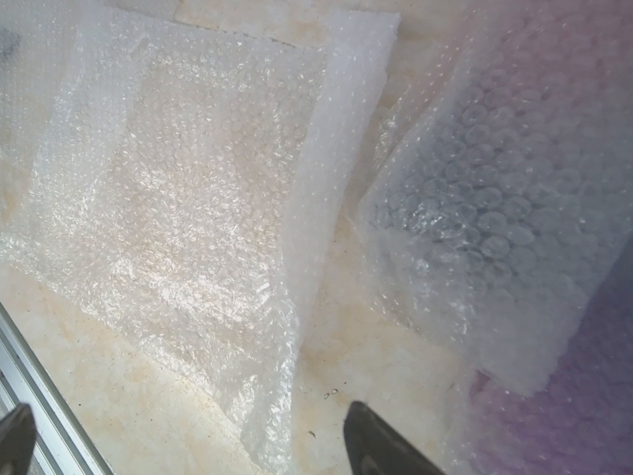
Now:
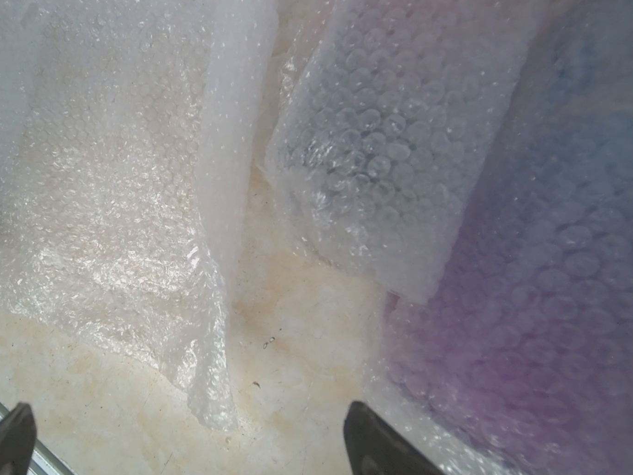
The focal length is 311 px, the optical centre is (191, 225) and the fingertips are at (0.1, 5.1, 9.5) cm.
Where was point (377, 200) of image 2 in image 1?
[490, 280]
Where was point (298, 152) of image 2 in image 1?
[400, 214]
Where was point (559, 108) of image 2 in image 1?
out of view
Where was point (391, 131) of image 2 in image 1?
[513, 213]
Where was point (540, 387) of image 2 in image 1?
out of view
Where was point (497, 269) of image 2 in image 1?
[626, 378]
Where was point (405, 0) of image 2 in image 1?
[541, 82]
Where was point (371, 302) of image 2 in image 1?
[453, 376]
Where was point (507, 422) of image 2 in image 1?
out of view
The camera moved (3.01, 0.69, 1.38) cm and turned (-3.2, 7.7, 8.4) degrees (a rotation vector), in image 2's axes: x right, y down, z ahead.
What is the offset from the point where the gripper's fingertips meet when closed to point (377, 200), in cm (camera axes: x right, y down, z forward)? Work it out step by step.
In image 1: (490, 280)
Lens distortion: small
With the camera's turn undone = (490, 280) rotated by (3.2, -7.7, -8.4) degrees = (420, 221)
Shift in x = 420 - 377 = 43 px
Pixels from centre = 420 - 191 = 229 px
Depth = (focal length × move right - pixels from centre × move ahead) / shift = (311 × 3.01 - 229 × 1.38) / 43 = (936.11 - 316.02) / 43 = 620.09 / 43 = 14.4 cm
Right of the camera = (x - centre x) × depth / focal length = (377 - 191) × 14.4 / 311 = 8.6 cm
Down from the camera = (y - centre y) × depth / focal length = (200 - 225) × 14.4 / 311 = -1.2 cm
Offset = (right, down, depth) - fingertips = (8.6, -1.2, 14.4) - (0.1, 5.1, 9.5) = (8.5, -6.3, 4.9) cm
Between the fingers? no
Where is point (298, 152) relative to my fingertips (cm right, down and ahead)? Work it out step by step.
In image 1: (400, 214)
Lens distortion: small
With the camera's turn undone = (400, 214) rotated by (3.2, -7.7, -8.4) degrees = (340, 173)
Shift in x = 340 - 298 = 42 px
Pixels from centre = 340 - 191 = 149 px
Depth = (focal length × move right - pixels from centre × move ahead) / shift = (311 × 3.01 - 149 × 1.38) / 42 = (936.11 - 205.62) / 42 = 730.49 / 42 = 17.4 cm
Right of the camera ≈ 6.0 cm
Down from the camera ≈ -3.8 cm
Offset = (right, down, depth) - fingertips = (6.0, -3.8, 17.4) - (0.1, 5.1, 9.5) = (5.9, -8.9, 7.9) cm
Between the fingers? no
